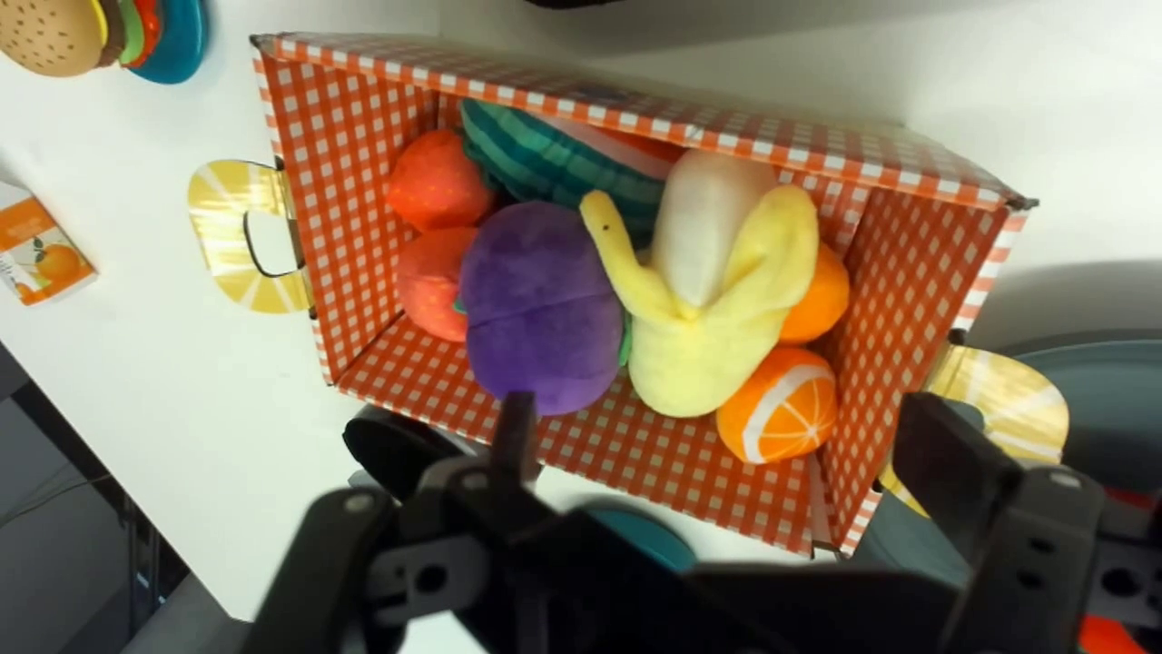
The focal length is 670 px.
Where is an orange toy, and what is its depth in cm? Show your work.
Location: (776, 416)
Edge pixels: (740, 458), (827, 364)
Size in pixels = √((827 − 740)² + (458 − 364)²) = 128 px
Actual size ≈ 5.6 cm
Distance = focal length × actual size / size in pixels = 670 × 5.6 / 128 = 29.3 cm
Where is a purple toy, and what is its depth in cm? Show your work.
Location: (542, 307)
Edge pixels: (527, 202), (556, 415)
Size in pixels = √((556 − 527)² + (415 − 202)²) = 215 px
Actual size ≈ 8.4 cm
Distance = focal length × actual size / size in pixels = 670 × 8.4 / 215 = 26.2 cm
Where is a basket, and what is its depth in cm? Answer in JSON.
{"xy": [921, 219], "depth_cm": 23.9}
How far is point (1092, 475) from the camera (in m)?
0.320
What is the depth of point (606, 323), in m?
0.253
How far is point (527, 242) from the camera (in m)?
0.249
